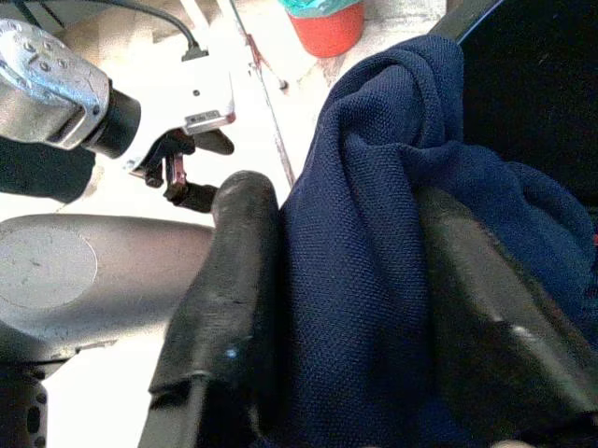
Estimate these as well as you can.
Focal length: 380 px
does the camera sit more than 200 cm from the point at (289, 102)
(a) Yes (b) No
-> b
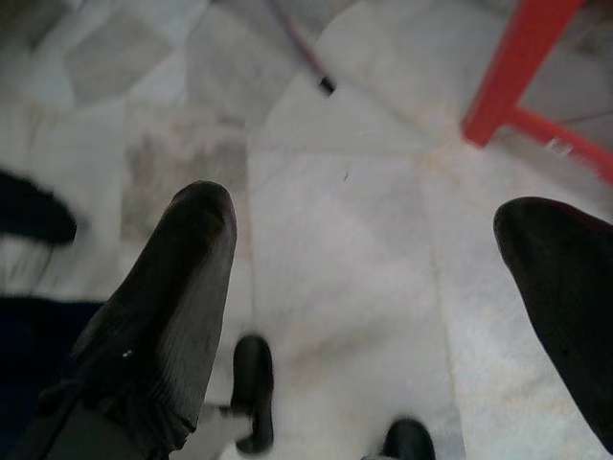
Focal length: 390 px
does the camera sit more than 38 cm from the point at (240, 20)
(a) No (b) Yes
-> b
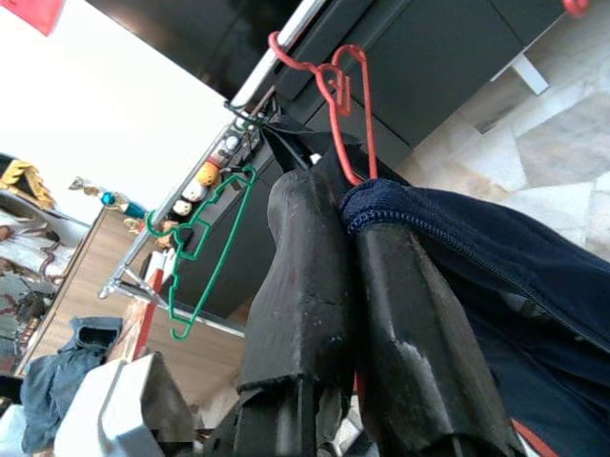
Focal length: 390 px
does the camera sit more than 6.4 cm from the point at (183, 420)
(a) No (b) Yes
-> b
